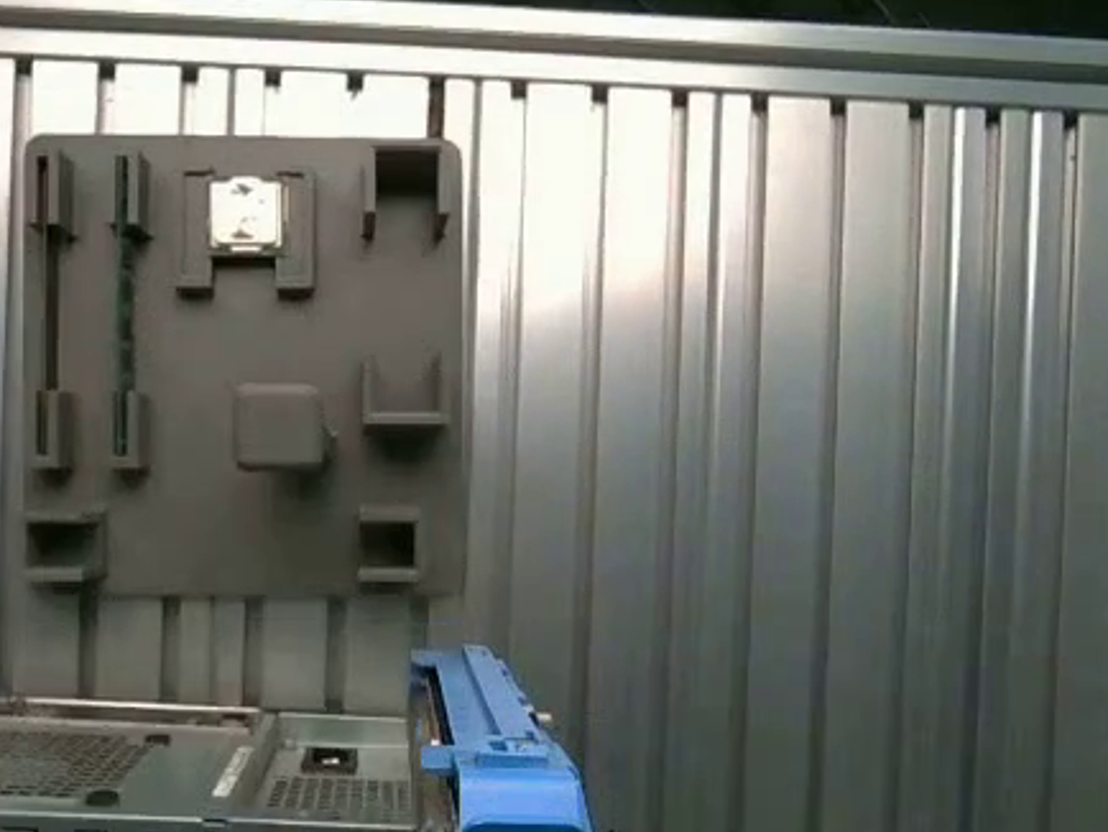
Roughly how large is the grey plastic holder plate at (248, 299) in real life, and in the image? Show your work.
True size: about 21.4 cm
Opposite edges: (243, 139), (243, 593)
Size in the image = 593 - 139 = 454 px
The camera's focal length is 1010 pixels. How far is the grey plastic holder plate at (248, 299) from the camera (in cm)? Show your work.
Distance = focal length * true size / size in the image = 1010 * 21.4 / 454 = 47.6 cm
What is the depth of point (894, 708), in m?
0.50
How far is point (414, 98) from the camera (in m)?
0.49
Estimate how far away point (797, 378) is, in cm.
49.6
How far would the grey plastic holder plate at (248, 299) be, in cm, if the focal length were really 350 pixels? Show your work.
Distance = focal length * true size / size in the image = 350 * 21.4 / 454 = 16.5 cm
